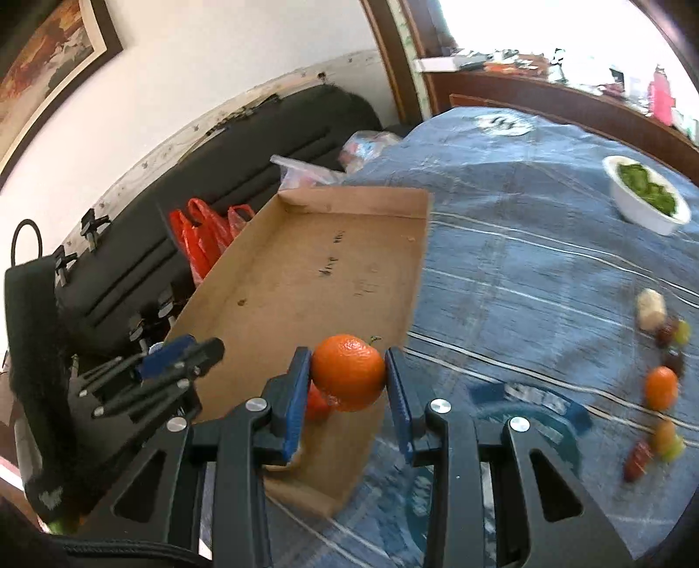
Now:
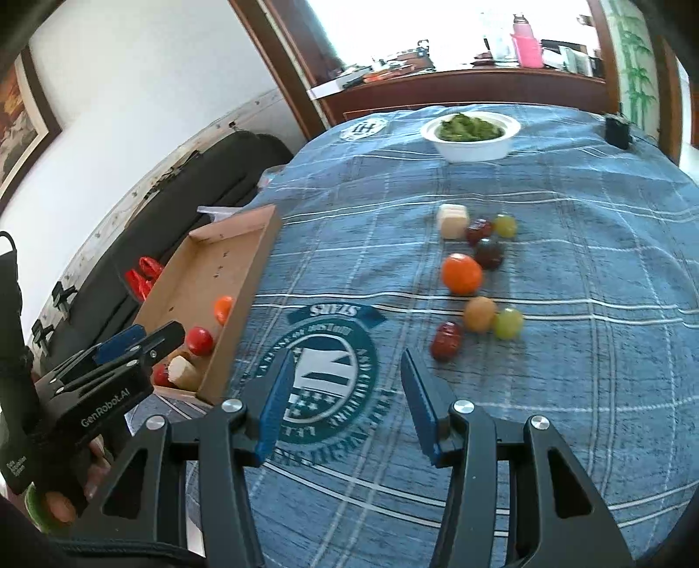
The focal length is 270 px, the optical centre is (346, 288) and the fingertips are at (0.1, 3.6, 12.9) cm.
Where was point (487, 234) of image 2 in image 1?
[671, 338]
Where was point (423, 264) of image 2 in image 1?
[624, 358]
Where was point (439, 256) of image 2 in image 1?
[635, 350]
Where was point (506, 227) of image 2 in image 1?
[682, 334]
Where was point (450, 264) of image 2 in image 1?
[659, 376]
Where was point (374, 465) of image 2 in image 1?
out of view
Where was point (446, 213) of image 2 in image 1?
[653, 303]
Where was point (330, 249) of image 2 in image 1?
[517, 292]
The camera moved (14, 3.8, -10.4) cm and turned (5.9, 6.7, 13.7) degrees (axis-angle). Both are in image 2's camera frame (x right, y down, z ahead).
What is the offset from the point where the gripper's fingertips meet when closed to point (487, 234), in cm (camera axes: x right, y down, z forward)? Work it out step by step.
In image 1: (671, 338)
Lens distortion: too large to triangulate
Estimated depth ~ 22.3 cm
Right of the camera ~ 13.2 cm
Down from the camera ~ -5.0 cm
Offset = (right, down, depth) - fingertips = (13.2, -5.0, 22.3) - (0.1, 3.6, 12.9) = (13.1, -8.6, 9.4) cm
Between the fingers? no
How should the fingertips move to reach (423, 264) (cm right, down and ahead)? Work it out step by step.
In image 1: (624, 358)
Lens distortion: too large to triangulate
Estimated depth ~ 24.4 cm
Right of the camera ~ 7.2 cm
Down from the camera ~ -2.2 cm
Offset = (right, down, depth) - fingertips = (7.2, -2.2, 24.4) - (0.1, 3.6, 12.9) = (7.1, -5.8, 11.5) cm
Between the fingers? no
